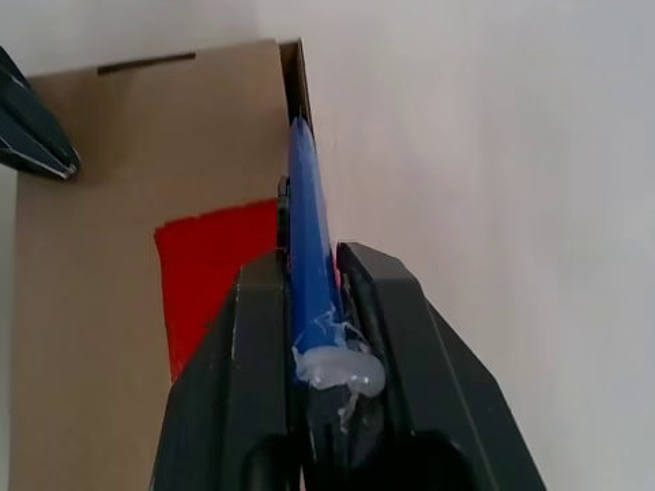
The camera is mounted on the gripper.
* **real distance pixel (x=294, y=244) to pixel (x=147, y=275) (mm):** 81
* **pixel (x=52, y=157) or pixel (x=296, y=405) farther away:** pixel (x=52, y=157)
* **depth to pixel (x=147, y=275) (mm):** 152
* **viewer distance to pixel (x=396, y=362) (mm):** 64
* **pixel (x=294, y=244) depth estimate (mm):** 87
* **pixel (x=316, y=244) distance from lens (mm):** 86
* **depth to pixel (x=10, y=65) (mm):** 150
